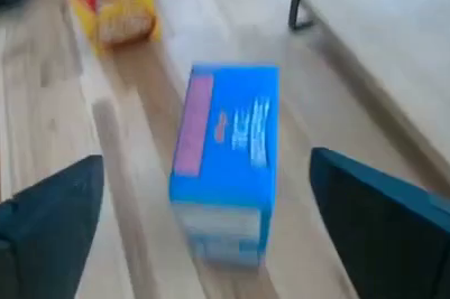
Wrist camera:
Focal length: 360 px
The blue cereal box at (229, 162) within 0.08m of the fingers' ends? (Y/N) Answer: Y
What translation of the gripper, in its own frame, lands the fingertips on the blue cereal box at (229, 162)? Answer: 0.013m to the right, 0.022m down and 0.038m forward
